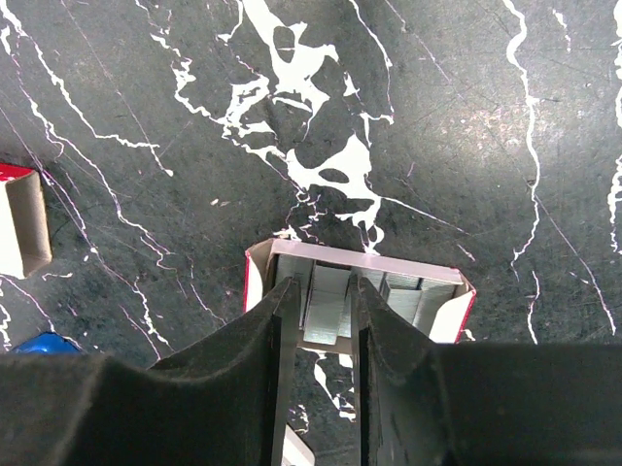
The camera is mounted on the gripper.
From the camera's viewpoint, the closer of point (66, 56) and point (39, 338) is point (66, 56).
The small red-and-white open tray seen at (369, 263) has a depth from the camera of 14.8 cm.
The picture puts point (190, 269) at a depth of 16.6 cm.
